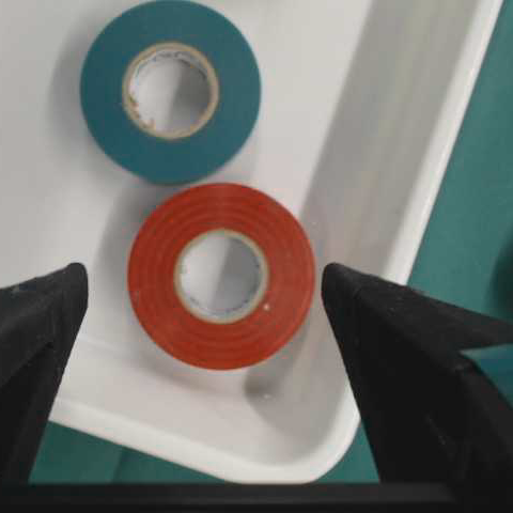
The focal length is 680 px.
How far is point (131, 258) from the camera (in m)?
0.272
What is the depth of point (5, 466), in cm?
12.5
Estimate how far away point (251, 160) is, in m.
0.292
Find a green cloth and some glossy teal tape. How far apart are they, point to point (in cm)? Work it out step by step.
Green cloth: pixel (488, 224), depth ≈ 29.1 cm
Glossy teal tape: pixel (184, 159), depth ≈ 27.3 cm
Offset in the image plane ≈ 13.2 cm
Depth offset = 29.1 - 27.3 = 1.8 cm
Total distance = √(offset in the image plane² + depth offset²) = √(13.2² + 1.8²) = 13.3 cm
